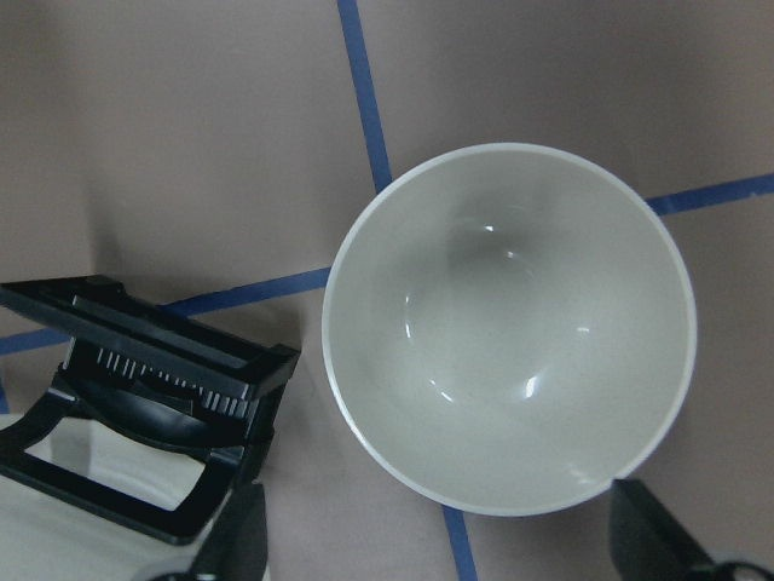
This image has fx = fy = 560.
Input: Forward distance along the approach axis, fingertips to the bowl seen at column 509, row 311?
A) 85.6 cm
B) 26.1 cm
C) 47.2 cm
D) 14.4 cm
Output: D
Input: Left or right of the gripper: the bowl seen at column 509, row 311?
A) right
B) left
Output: A
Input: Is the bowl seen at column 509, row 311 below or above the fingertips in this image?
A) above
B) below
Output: A
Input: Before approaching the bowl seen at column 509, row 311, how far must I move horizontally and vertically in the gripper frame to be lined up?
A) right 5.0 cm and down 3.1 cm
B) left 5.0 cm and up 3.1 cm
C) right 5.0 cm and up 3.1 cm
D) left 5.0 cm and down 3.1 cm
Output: C
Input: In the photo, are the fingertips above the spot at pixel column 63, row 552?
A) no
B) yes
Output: B
